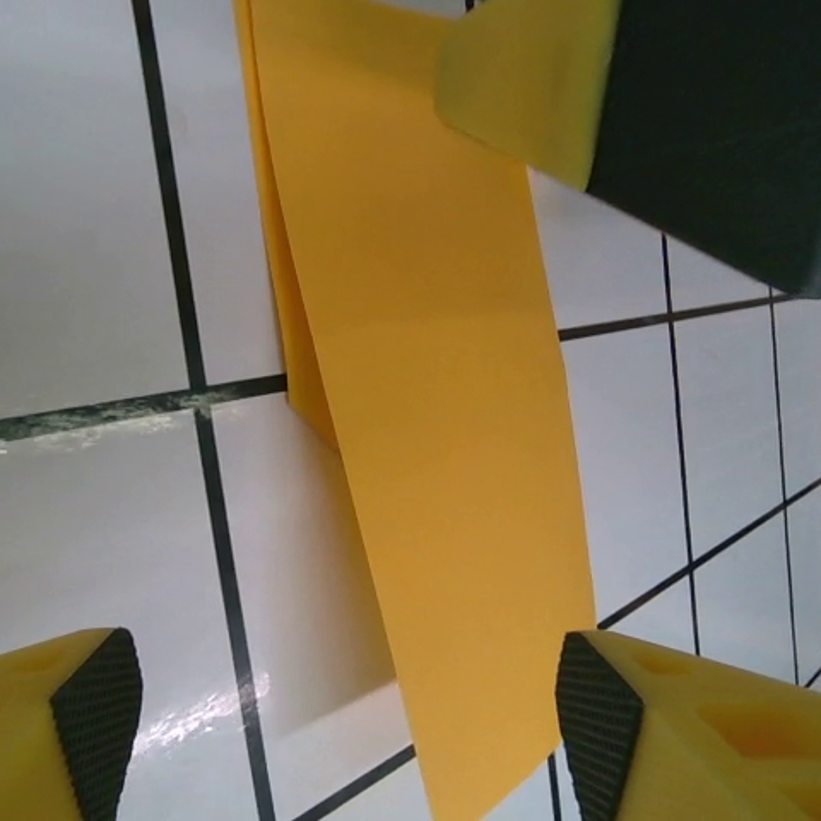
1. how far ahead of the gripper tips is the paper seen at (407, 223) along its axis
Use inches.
Approximately 4 in.
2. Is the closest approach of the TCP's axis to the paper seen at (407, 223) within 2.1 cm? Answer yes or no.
no
